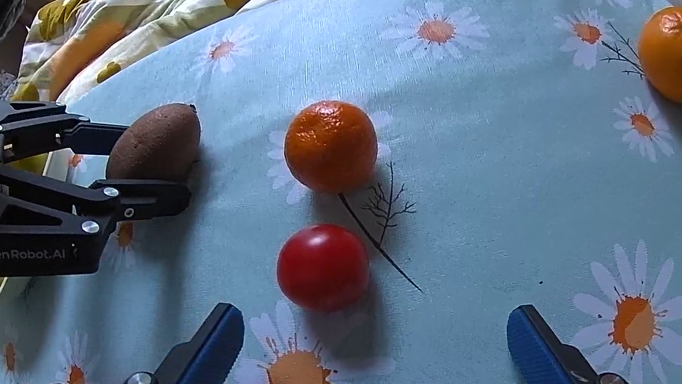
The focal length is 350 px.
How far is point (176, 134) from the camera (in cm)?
14.9
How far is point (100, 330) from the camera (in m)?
0.142
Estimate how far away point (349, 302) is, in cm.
11.6
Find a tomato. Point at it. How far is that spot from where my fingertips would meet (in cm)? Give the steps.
Where the fingertips would meet: at (376, 310), depth ≈ 12.9 cm
Tomato: at (323, 275), depth ≈ 11.1 cm
Ahead = object depth - fingertip depth = 11.1 - 12.9 = -1.8 cm
Right of the fingertips ≈ -1.7 cm
Down from the fingertips ≈ -1.7 cm
Distance = √(ahead² + right² + down²) = √((-1.8)² + (-1.7)² + (-1.7)²) = 3.0 cm
